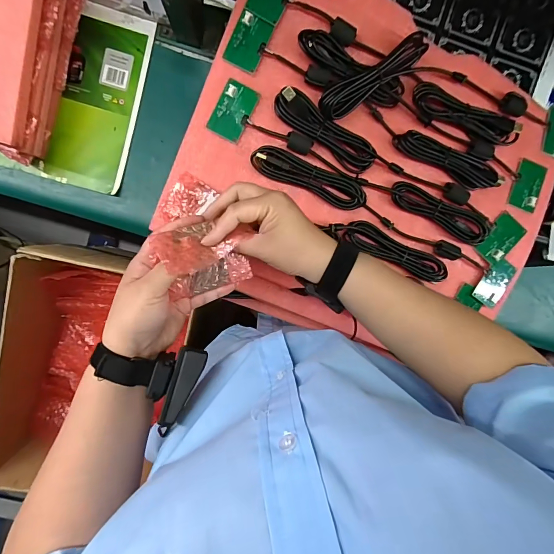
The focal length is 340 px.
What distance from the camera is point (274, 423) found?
213mm

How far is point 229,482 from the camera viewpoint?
182mm

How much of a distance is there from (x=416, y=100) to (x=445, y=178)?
0.109m

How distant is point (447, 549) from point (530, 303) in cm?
65.5

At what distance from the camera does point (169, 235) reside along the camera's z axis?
1.088 feet

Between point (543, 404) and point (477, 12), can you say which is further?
point (477, 12)

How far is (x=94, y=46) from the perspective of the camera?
21.44 inches

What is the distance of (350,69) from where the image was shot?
16.98 inches

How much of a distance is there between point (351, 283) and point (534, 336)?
0.578 m

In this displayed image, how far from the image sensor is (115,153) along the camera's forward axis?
561 millimetres

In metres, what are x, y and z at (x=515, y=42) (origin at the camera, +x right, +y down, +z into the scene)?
(0.392, -0.387, 0.556)

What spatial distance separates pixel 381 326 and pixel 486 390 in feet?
0.330

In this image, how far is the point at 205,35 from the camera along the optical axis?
1.790 feet

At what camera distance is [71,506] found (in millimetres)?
282

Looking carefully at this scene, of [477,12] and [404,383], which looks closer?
[404,383]

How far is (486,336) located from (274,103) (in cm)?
35.4

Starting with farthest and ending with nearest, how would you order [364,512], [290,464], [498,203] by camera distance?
[498,203]
[290,464]
[364,512]

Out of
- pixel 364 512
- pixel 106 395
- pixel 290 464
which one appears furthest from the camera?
pixel 106 395

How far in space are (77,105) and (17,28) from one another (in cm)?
12.2

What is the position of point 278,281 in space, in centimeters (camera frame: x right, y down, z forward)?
(0.2, 0.6, 48.8)

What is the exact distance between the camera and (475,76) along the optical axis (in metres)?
0.445

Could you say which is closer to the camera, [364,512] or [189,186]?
[364,512]

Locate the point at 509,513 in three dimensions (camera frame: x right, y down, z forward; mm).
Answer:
(104, 106, 151)
